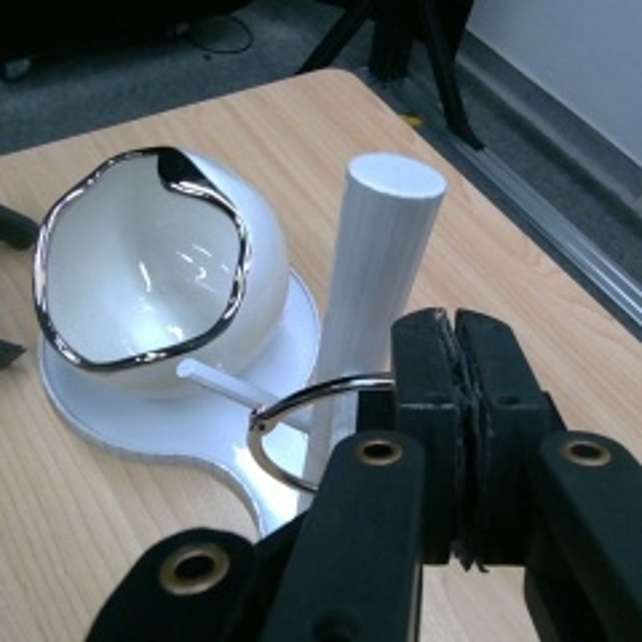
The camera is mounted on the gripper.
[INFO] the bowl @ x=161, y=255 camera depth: 357mm
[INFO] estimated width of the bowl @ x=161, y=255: 132mm
